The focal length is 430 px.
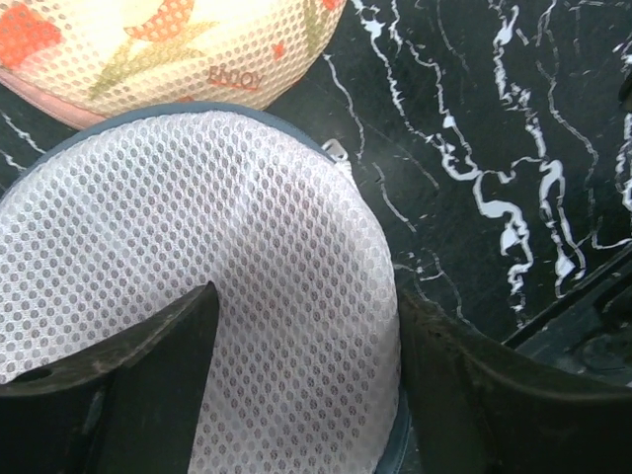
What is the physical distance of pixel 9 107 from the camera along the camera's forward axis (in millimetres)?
180

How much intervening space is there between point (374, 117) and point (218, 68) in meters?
0.103

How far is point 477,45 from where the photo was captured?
23.8 centimetres

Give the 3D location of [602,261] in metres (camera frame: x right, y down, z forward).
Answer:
(0.221, 0.019, 0.328)

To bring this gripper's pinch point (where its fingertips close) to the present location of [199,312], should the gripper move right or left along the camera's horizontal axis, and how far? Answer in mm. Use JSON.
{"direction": "left", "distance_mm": 30}

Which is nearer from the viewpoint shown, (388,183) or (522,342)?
(388,183)

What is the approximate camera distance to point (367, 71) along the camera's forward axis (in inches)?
8.82

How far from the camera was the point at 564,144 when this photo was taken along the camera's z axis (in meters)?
0.280

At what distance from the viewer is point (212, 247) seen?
0.135 m

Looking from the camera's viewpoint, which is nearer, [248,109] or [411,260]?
[248,109]

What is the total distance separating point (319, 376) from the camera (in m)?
0.128

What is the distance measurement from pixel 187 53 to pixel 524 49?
0.650 ft

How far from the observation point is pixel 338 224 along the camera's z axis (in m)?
0.131

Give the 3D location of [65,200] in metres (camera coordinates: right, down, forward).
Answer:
(-0.077, -0.011, 0.130)

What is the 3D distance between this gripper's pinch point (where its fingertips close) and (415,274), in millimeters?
145

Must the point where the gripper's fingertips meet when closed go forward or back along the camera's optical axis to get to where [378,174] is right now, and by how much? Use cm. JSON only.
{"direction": "forward", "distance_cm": 9.6}

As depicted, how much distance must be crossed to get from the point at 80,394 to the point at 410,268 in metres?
0.232

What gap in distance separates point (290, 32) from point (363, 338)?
11.5 centimetres

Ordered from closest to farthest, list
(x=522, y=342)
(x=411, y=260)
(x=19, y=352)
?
1. (x=19, y=352)
2. (x=411, y=260)
3. (x=522, y=342)

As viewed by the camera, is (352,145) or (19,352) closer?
(19,352)

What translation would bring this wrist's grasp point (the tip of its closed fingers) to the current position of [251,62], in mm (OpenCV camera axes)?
(-20, -85, 11)

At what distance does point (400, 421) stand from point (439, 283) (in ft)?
0.552

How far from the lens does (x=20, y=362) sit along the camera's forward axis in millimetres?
123

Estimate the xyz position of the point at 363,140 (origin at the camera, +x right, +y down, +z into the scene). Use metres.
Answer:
(0.026, -0.053, 0.236)

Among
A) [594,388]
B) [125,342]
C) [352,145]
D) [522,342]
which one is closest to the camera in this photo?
[594,388]

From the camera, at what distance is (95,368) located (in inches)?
2.98

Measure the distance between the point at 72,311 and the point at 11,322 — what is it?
1.7 centimetres
